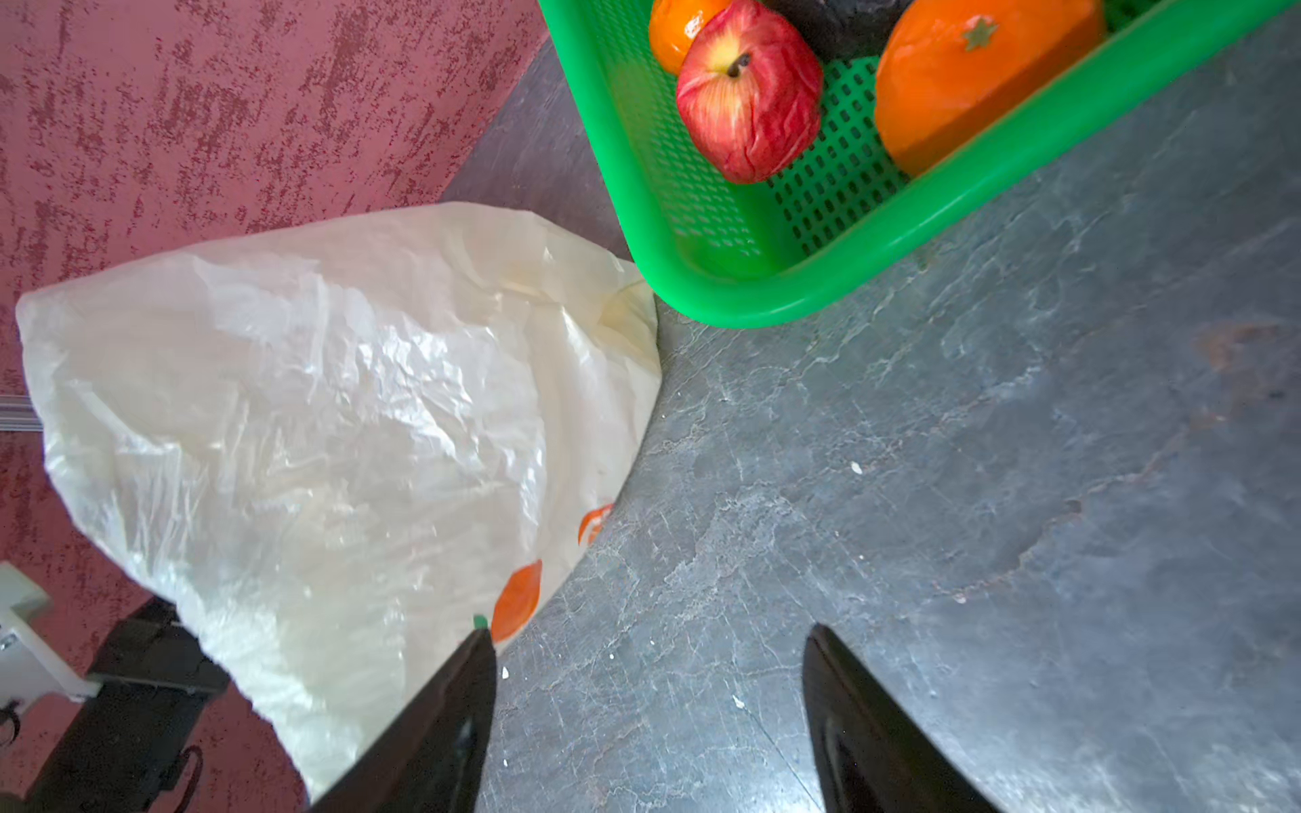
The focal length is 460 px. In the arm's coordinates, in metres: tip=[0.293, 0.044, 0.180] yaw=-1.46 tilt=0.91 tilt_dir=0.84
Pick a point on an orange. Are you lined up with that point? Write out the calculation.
Orange: pixel (978, 76)
Going straight down, the gripper lands at: (862, 550)
Offset right in the picture ~ 0.066 m
Offset up in the picture ~ 0.165 m
Picture right, in the arm's axes = (cos(yaw), sin(yaw)) = (cos(-1.46), sin(-1.46)) = (0.111, -0.994)
Picture up, in the arm's axes = (-sin(yaw), cos(yaw)) = (0.994, 0.111)
Move = offset right * picture right + offset up * picture up = 0.066 * (0.111, -0.994) + 0.165 * (0.994, 0.111) = (0.171, -0.047) m
Target = tip + move = (0.293, 0.044) + (0.171, -0.047) = (0.464, -0.003) m
Length of the move = sqrt(0.171**2 + (-0.047)**2) = 0.177 m
Lined up (within 0.02 m)? 0.177 >= 0.02, so no
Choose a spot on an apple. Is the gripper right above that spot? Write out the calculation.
Apple: pixel (749, 92)
Going straight down, the gripper lands at: (862, 550)
Offset right in the picture ~ -0.014 m
Offset up in the picture ~ 0.192 m
Picture right, in the arm's axes = (cos(yaw), sin(yaw)) = (cos(-1.46), sin(-1.46)) = (0.111, -0.994)
Picture up, in the arm's axes = (-sin(yaw), cos(yaw)) = (0.994, 0.111)
Move = offset right * picture right + offset up * picture up = -0.014 * (0.111, -0.994) + 0.192 * (0.994, 0.111) = (0.189, 0.035) m
Target = tip + move = (0.293, 0.044) + (0.189, 0.035) = (0.482, 0.079) m
Length of the move = sqrt(0.189**2 + 0.035**2) = 0.192 m
Lined up (within 0.02 m)? 0.192 >= 0.02, so no
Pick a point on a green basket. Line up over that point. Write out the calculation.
Green basket: pixel (768, 305)
Going straight down, the gripper lands at: (862, 550)
Offset right in the picture ~ 0.001 m
Offset up in the picture ~ 0.089 m
Picture right, in the arm's axes = (cos(yaw), sin(yaw)) = (cos(-1.46), sin(-1.46)) = (0.111, -0.994)
Picture up, in the arm's axes = (-sin(yaw), cos(yaw)) = (0.994, 0.111)
Move = offset right * picture right + offset up * picture up = 0.001 * (0.111, -0.994) + 0.089 * (0.994, 0.111) = (0.089, 0.009) m
Target = tip + move = (0.293, 0.044) + (0.089, 0.009) = (0.382, 0.053) m
Length of the move = sqrt(0.089**2 + 0.009**2) = 0.089 m
Lined up already (within 0.02 m)? 0.089 >= 0.02, so no
